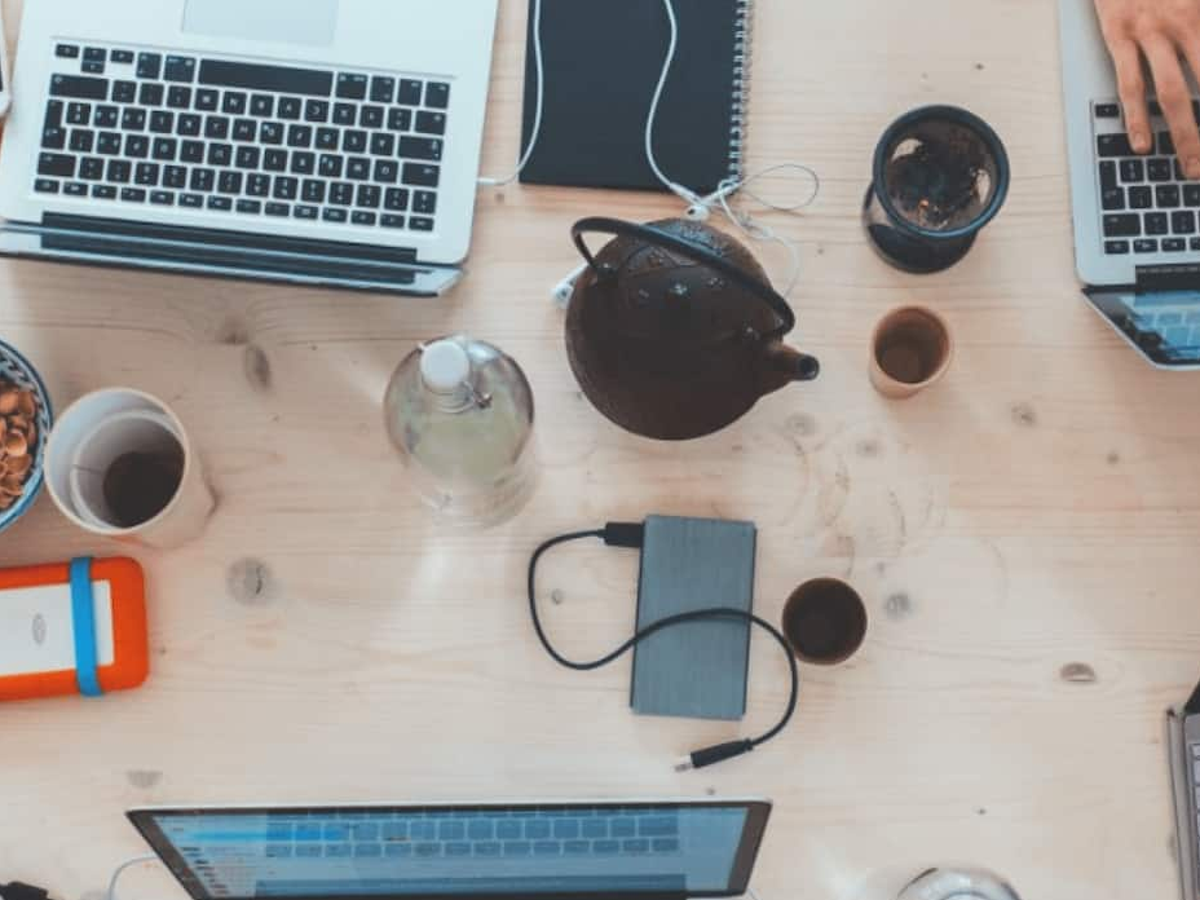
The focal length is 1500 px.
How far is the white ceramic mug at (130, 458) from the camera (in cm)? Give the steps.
Opposite edges: (43, 486), (210, 488)
Physical size: about 12.2 cm
Size in pixels = sqrt((210 - 43)^2 + (488 - 486)^2) = 167 px
Distance from the camera = focal length * physical size / size in pixels = 1500 * 12.2 / 167 = 109.6 cm
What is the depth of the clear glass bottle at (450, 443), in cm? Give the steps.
Opposite edges: (461, 335), (461, 523)
Physical size: about 13.4 cm
Size in pixels = 523 - 335 = 188 px
Distance from the camera = focal length * physical size / size in pixels = 1500 * 13.4 / 188 = 106.9 cm
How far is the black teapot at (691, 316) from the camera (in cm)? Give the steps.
Opposite edges: (568, 361), (819, 363)
Physical size: about 16.6 cm
Size in pixels = sqrt((819 - 568)^2 + (363 - 361)^2) = 251 px
Distance from the camera = focal length * physical size / size in pixels = 1500 * 16.6 / 251 = 99.2 cm
